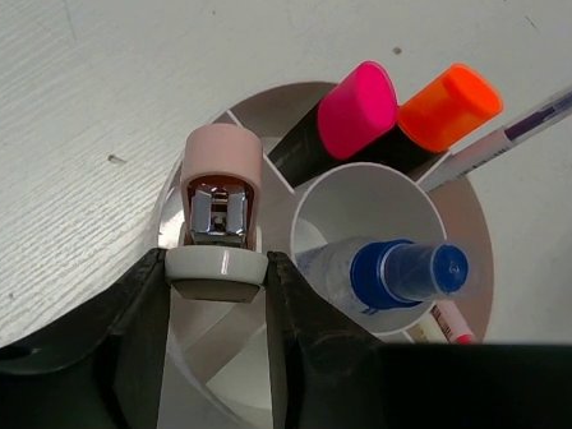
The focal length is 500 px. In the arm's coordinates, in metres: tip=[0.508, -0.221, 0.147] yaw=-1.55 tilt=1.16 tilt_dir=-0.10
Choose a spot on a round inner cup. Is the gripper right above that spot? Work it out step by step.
Round inner cup: at (349, 180)
Where the gripper would land: (218, 262)
Gap right in the picture ≈ 0.052 m
Gap up in the picture ≈ 0.034 m
Picture right, in the arm's axes = (cos(yaw), sin(yaw)) = (cos(-1.55), sin(-1.55)) = (0.021, -1.000)
Picture up, in the arm's axes = (-sin(yaw), cos(yaw)) = (1.000, 0.021)
Move = gap right · picture right + gap up · picture up = 0.052 · (0.021, -1.000) + 0.034 · (1.000, 0.021) = (0.035, -0.051) m
Target = tip + move = (0.508, -0.221) + (0.035, -0.051) = (0.543, -0.272) m
Length of the move = √(0.035² + (-0.051)²) = 0.062 m
Lined up (within 0.02 m)? 0.062 ≥ 0.02, so no
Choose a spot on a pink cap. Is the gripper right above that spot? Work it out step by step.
Pink cap: at (354, 111)
Where the gripper would land: (218, 262)
Gap right in the picture ≈ 0.048 m
Gap up in the picture ≈ 0.055 m
Picture right, in the arm's axes = (cos(yaw), sin(yaw)) = (cos(-1.55), sin(-1.55)) = (0.021, -1.000)
Picture up, in the arm's axes = (-sin(yaw), cos(yaw)) = (1.000, 0.021)
Move = gap right · picture right + gap up · picture up = 0.048 · (0.021, -1.000) + 0.055 · (1.000, 0.021) = (0.056, -0.047) m
Target = tip + move = (0.508, -0.221) + (0.056, -0.047) = (0.564, -0.268) m
Length of the move = √(0.056² + (-0.047)²) = 0.073 m
Lined up (within 0.02 m)? 0.073 ≥ 0.02, so no
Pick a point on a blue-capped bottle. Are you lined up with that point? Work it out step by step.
Blue-capped bottle: at (400, 275)
Where the gripper would land: (218, 262)
Gap right in the picture ≈ 0.053 m
Gap up in the picture ≈ -0.003 m
Picture right, in the arm's axes = (cos(yaw), sin(yaw)) = (cos(-1.55), sin(-1.55)) = (0.021, -1.000)
Picture up, in the arm's axes = (-sin(yaw), cos(yaw)) = (1.000, 0.021)
Move = gap right · picture right + gap up · picture up = 0.053 · (0.021, -1.000) + (-0.003) · (1.000, 0.021) = (-0.002, -0.053) m
Target = tip + move = (0.508, -0.221) + (-0.002, -0.053) = (0.506, -0.274) m
Length of the move = √((-0.002)² + (-0.053)²) = 0.053 m
Lined up (within 0.02 m)? 0.053 ≥ 0.02, so no
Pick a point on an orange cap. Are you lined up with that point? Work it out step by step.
Orange cap: at (448, 107)
Where the gripper would land: (218, 262)
Gap right in the picture ≈ 0.076 m
Gap up in the picture ≈ 0.053 m
Picture right, in the arm's axes = (cos(yaw), sin(yaw)) = (cos(-1.55), sin(-1.55)) = (0.021, -1.000)
Picture up, in the arm's axes = (-sin(yaw), cos(yaw)) = (1.000, 0.021)
Move = gap right · picture right + gap up · picture up = 0.076 · (0.021, -1.000) + 0.053 · (1.000, 0.021) = (0.055, -0.075) m
Target = tip + move = (0.508, -0.221) + (0.055, -0.075) = (0.563, -0.296) m
Length of the move = √(0.055² + (-0.075)²) = 0.093 m
Lined up (within 0.02 m)? 0.093 ≥ 0.02, so no
